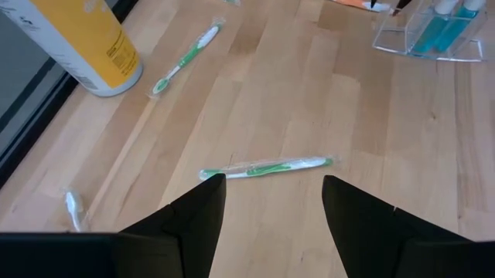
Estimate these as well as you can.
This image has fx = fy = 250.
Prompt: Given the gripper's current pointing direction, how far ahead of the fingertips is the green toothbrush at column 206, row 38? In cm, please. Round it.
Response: 40

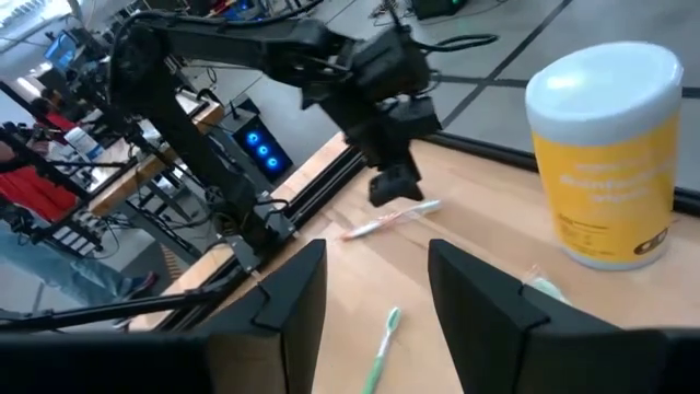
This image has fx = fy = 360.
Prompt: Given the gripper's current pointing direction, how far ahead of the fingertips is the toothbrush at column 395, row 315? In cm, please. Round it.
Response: 29

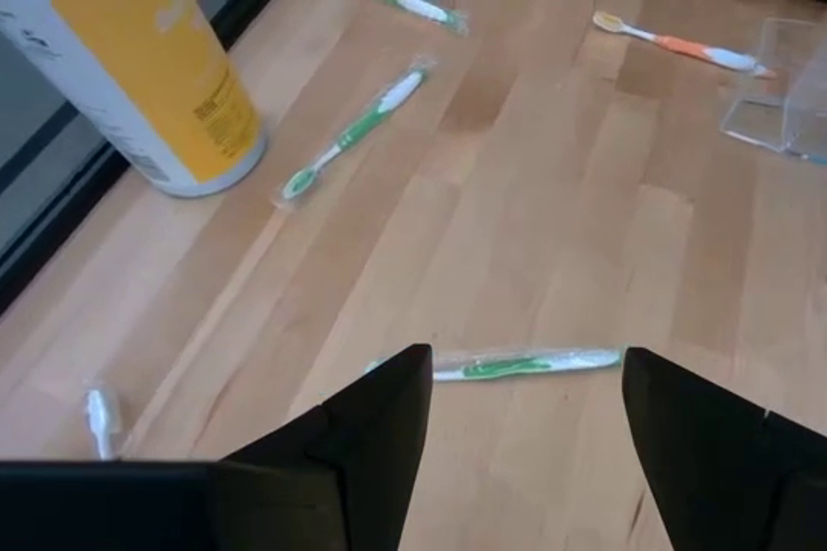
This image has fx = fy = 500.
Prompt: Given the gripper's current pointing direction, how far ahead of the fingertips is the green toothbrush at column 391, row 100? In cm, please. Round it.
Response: 39

